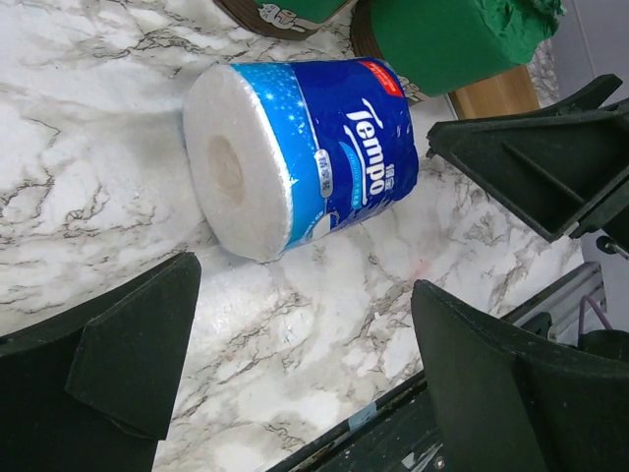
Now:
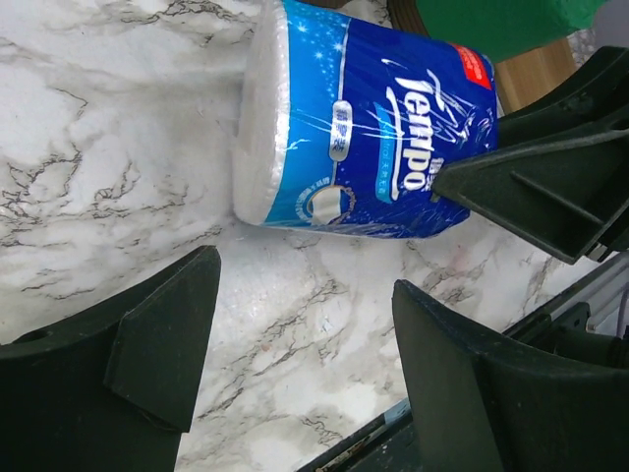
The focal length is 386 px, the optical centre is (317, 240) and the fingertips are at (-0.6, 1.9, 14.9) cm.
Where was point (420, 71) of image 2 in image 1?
[358, 103]
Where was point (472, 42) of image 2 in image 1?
[426, 72]
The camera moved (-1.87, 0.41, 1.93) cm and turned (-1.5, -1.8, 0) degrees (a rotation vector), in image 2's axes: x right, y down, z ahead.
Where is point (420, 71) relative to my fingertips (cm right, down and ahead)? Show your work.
Same point in image 1: (358, 103)
Lens distortion: small
Corrected for the turn = (358, 103) rotated by (1.5, 1.8, 0) degrees = (371, 91)
Disparity in x = 371 - 420 = -49 px
Pixels from centre = 371 - 317 = 54 px
Depth = (focal length * move right - pixels from centre * move ahead) / disparity = (386 * (-1.87) - 54 * 1.93) / (-49) = (-721.82 - 104.22) / (-49) = -826.04 / (-49) = 16.9 cm
Right of the camera = (x - centre x) * depth / focal length = (420 - 317) * 16.9 / 386 = 4.5 cm
Down from the camera = (y - centre y) * depth / focal length = (71 - 240) * 16.9 / 386 = -7.4 cm
From the fingertips = (right, down, depth) - fingertips = (4.5, -7.4, 16.9) - (-0.6, 1.9, 14.9) = (5.1, -9.3, 2.0) cm
Between the fingers? no
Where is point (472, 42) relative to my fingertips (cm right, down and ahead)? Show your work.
Same point in image 1: (426, 72)
Lens distortion: small
Corrected for the turn = (426, 72) rotated by (1.5, 1.8, 0) degrees = (441, 58)
Disparity in x = 441 - 472 = -31 px
Pixels from centre = 441 - 317 = 124 px
Depth = (focal length * move right - pixels from centre * move ahead) / disparity = (386 * (-1.87) - 124 * 1.93) / (-31) = (-721.82 - 239.32) / (-31) = -961.14 / (-31) = 31.0 cm
Right of the camera: about 12.6 cm
Down from the camera: about -16.1 cm
From the fingertips = (right, down, depth) - fingertips = (12.6, -16.1, 31.0) - (-0.6, 1.9, 14.9) = (13.2, -18.0, 16.1) cm
Between the fingers? no
